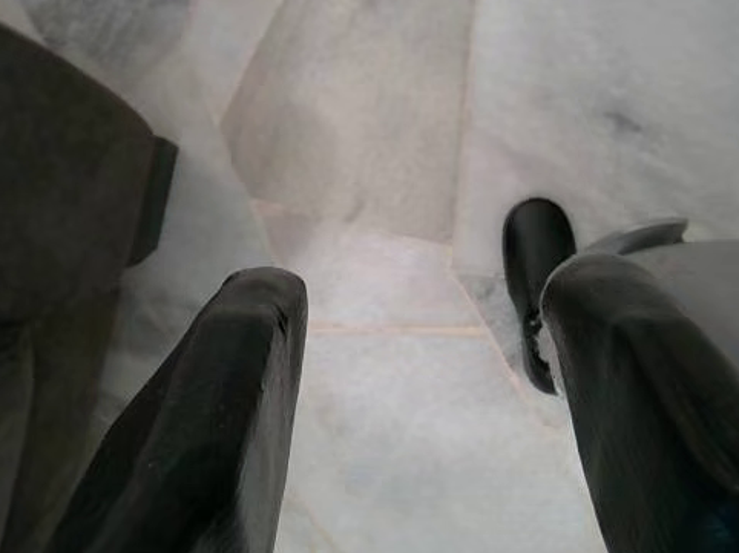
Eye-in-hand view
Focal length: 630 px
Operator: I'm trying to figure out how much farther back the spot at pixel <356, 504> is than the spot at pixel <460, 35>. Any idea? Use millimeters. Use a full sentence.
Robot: Subtracting the depth of the spot at pixel <460, 35> from that of the spot at pixel <356, 504> gives 109 millimeters.
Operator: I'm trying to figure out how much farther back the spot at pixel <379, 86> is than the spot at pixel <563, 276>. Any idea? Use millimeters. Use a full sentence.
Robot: Subtracting the depth of the spot at pixel <563, 276> from that of the spot at pixel <379, 86> gives 519 millimeters.
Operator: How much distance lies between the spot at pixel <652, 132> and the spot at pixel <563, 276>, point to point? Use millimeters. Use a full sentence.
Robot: distance from the spot at pixel <652, 132> to the spot at pixel <563, 276> is roughly 558 millimeters
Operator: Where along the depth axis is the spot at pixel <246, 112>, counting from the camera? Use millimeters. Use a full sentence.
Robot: Along the camera's viewing axis, the spot at pixel <246, 112> is 646 millimeters out.
